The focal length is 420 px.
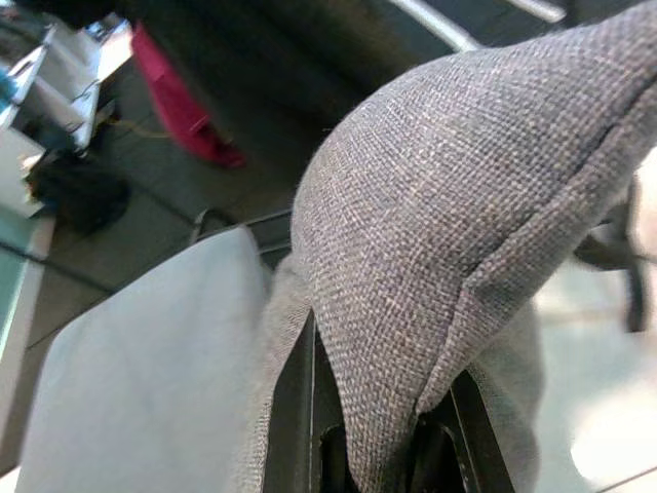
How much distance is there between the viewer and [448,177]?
63 millimetres

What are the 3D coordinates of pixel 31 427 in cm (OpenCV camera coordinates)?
(-60.0, 36.9, 83.2)

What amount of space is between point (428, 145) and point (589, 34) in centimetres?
2.7

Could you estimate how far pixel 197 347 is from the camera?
62.0cm

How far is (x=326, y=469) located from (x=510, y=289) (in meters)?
0.038

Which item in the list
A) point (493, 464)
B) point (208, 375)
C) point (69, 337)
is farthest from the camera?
point (69, 337)

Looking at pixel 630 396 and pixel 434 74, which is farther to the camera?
pixel 630 396

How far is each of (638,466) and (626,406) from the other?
83 millimetres

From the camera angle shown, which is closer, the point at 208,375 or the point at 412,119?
the point at 412,119

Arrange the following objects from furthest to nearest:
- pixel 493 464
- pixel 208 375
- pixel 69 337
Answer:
pixel 69 337 > pixel 208 375 > pixel 493 464

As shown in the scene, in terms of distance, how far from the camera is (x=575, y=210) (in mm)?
58

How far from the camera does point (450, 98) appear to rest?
0.224 feet

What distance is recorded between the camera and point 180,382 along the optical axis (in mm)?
619

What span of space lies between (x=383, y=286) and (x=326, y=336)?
0.014 meters

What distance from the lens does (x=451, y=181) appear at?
0.204ft

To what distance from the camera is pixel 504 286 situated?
60 mm

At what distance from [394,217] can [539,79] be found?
0.029 meters

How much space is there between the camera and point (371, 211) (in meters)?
0.068

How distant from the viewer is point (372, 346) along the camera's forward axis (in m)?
0.062

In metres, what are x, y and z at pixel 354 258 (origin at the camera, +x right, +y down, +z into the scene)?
(0.004, 0.002, 0.067)

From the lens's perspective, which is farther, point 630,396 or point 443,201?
point 630,396

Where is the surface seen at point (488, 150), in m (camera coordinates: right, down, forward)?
(0.024, -0.014, 0.061)
